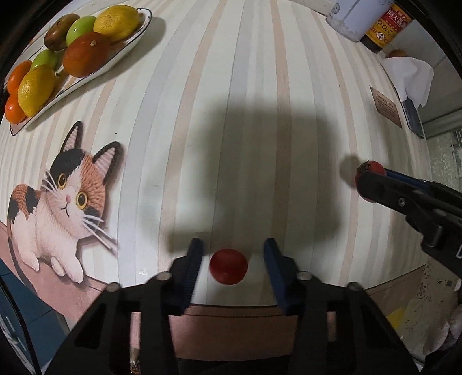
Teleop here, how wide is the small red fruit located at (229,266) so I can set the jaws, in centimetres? 2.6
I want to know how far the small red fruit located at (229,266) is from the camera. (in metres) 0.110
